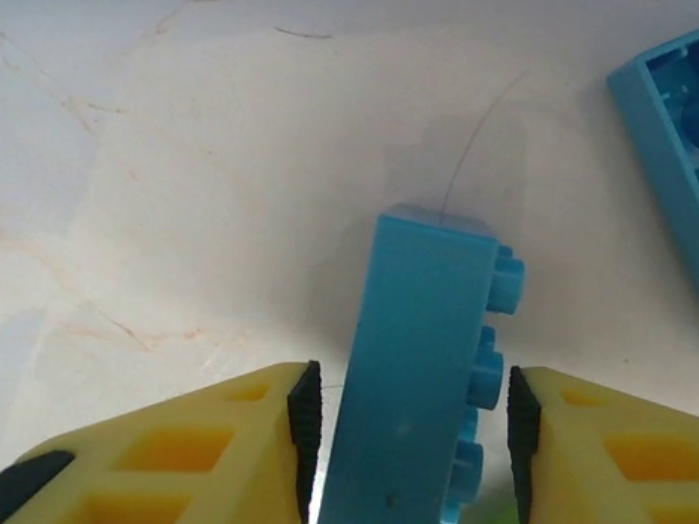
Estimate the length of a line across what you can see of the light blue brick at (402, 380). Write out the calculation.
Physical size ≈ 2.4 cm
Edge pixels: (348, 370), (498, 400)
Apparent size = √((498 - 348)² + (400 - 370)²) = 153 px
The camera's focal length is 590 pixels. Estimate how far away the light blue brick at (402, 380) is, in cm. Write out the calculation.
Distance = focal length × physical size / apparent size = 590 × 2.4 / 153 = 9.3 cm
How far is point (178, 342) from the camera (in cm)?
12.4
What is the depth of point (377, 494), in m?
0.090
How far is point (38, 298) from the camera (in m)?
0.126
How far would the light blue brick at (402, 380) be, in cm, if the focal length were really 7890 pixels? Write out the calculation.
Distance = focal length × physical size / apparent size = 7890 × 2.4 / 153 = 123.8 cm
